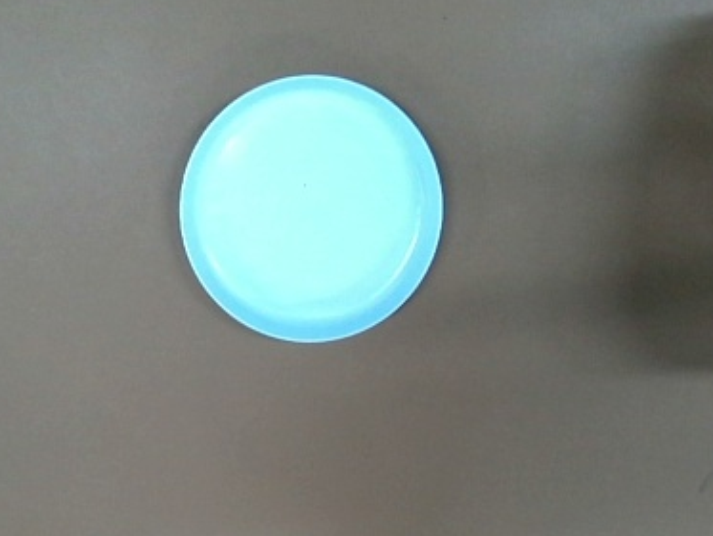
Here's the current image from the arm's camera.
* **the light blue plate seen at (310, 186) width, estimated (centimetres):** 18.6
* **depth reading for the light blue plate seen at (310, 186) (centimetres):** 53.0
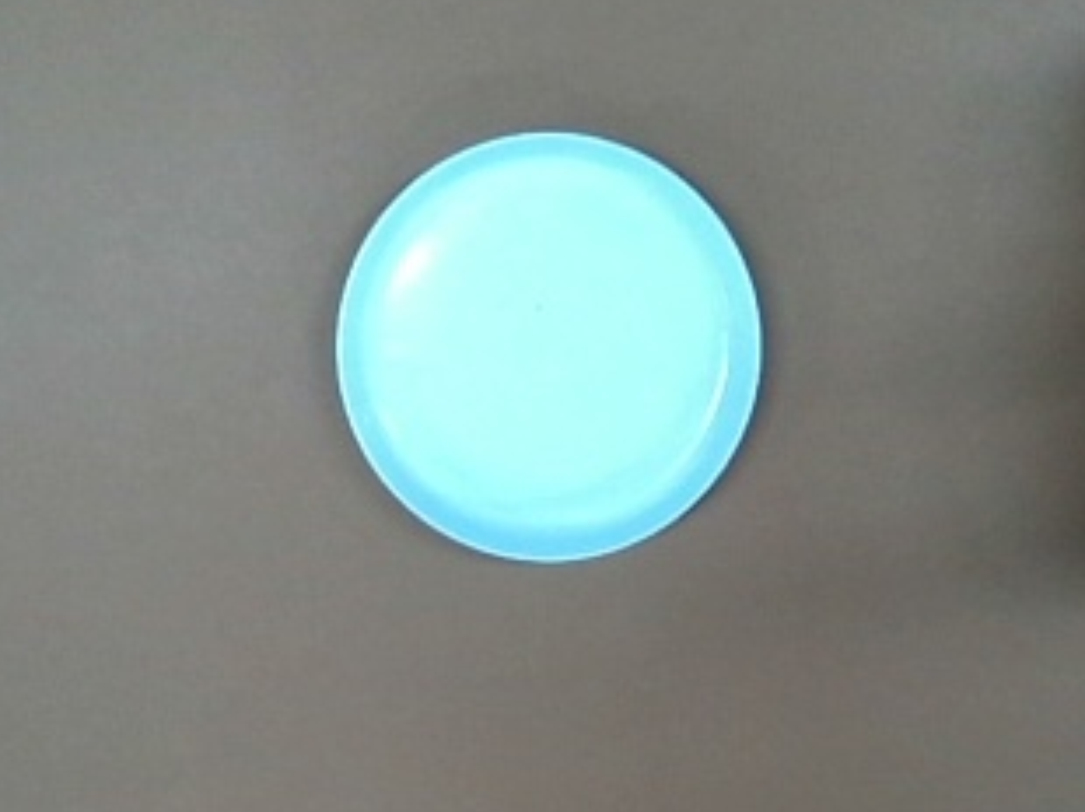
* **depth reading for the light blue plate seen at (551, 348) (centimetres):** 60.5
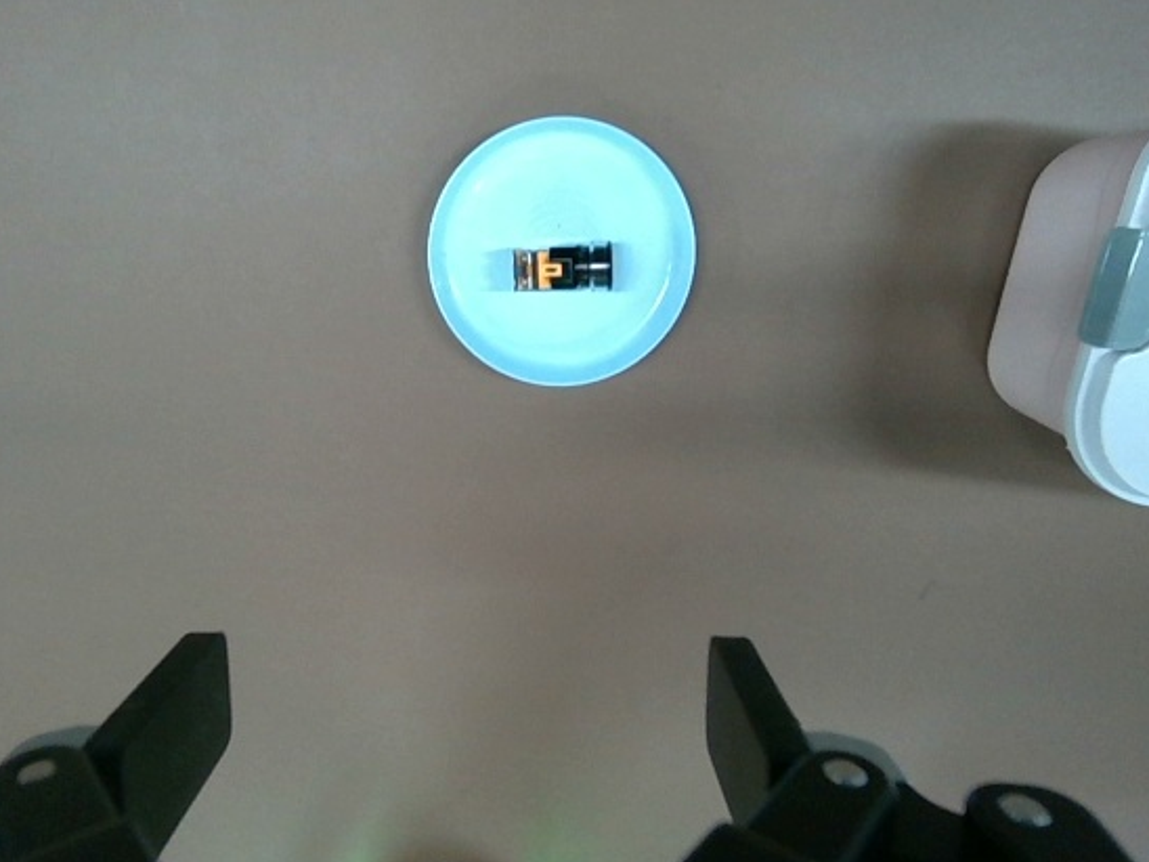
* **depth reading for the light blue plate seen at (558, 181) (centimetres):** 56.6
